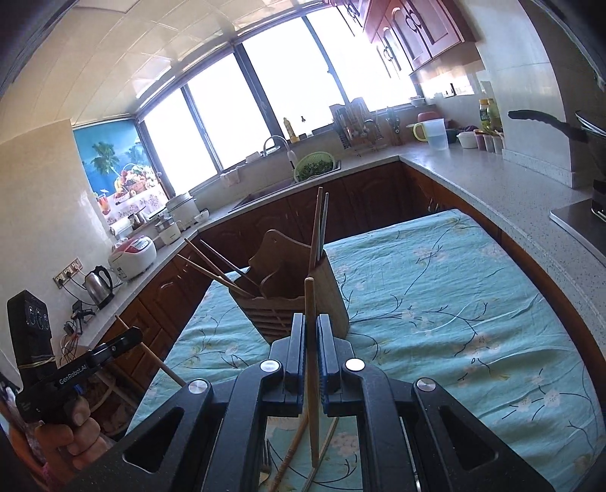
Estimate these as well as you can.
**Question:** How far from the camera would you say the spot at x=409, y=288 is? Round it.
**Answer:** 0.38 m

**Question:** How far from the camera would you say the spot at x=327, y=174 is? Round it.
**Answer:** 1.28 m

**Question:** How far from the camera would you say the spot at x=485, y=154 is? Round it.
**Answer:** 0.67 m

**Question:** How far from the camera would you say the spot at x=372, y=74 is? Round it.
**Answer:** 1.41 m

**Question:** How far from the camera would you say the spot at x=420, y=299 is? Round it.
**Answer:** 0.35 m

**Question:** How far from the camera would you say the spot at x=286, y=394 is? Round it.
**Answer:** 0.07 m

